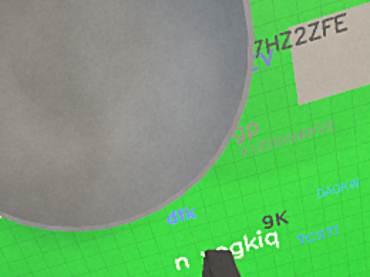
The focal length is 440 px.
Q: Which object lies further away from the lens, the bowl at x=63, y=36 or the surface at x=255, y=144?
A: surface at x=255, y=144
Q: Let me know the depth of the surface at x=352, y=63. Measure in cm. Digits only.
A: 28.1
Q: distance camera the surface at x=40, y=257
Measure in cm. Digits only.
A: 28.9
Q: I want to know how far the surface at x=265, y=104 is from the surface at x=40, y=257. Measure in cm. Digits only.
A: 18.1
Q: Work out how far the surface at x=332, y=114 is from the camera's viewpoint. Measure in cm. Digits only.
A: 28.9
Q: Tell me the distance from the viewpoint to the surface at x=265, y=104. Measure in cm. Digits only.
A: 28.0
